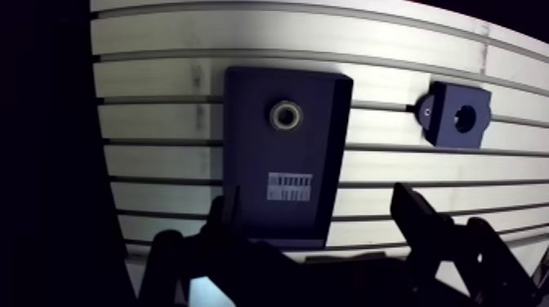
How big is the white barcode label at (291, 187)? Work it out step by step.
Physical size ≈ 5.1 cm
Opposite edges: (267, 186), (310, 188)
Size in pixels = √((310 − 267)² + (188 − 186)²) = 43 px
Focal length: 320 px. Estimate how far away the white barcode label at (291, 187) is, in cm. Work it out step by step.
Depth = focal length × physical size / size in pixels = 320 × 5.1 / 43 = 38.0 cm
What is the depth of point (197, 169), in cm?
36.0
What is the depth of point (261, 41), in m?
0.305
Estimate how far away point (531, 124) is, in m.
0.345
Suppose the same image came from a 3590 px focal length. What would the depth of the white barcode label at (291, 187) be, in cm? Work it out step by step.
Depth = focal length × physical size / size in pixels = 3590 × 5.1 / 43 = 425.8 cm
